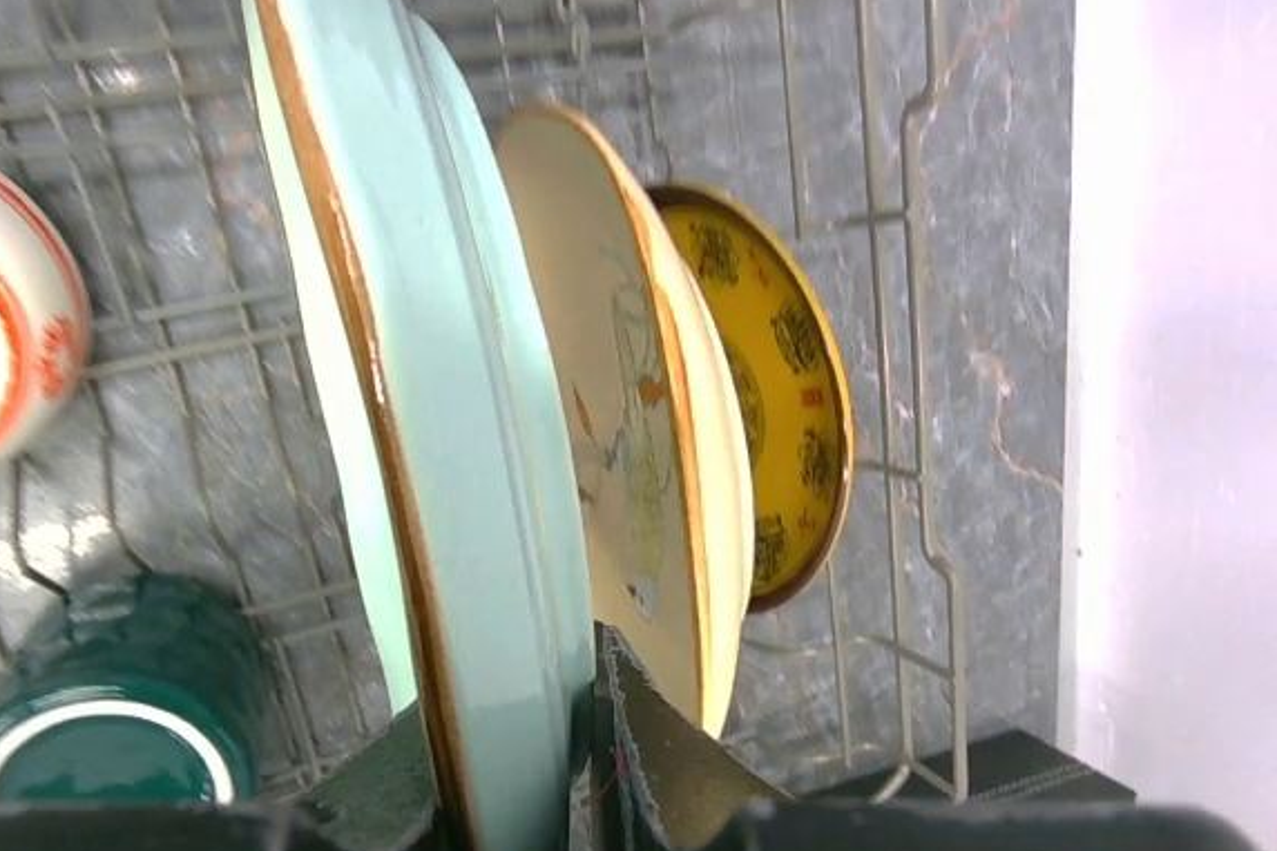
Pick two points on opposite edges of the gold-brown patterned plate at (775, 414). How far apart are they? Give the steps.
Actual size ≈ 11.6 cm
Opposite edges: (725, 197), (818, 570)
Size in pixels = sqrt((818 - 725)^2 + (570 - 197)^2) = 384 px
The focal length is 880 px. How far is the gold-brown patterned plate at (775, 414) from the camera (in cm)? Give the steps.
Depth = focal length * actual size / size in pixels = 880 * 11.6 / 384 = 26.6 cm
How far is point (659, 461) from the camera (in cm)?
24.1
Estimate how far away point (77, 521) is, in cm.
31.7
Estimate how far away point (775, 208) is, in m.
0.39
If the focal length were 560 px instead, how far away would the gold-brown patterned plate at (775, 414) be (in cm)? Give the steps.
Depth = focal length * actual size / size in pixels = 560 * 11.6 / 384 = 16.9 cm
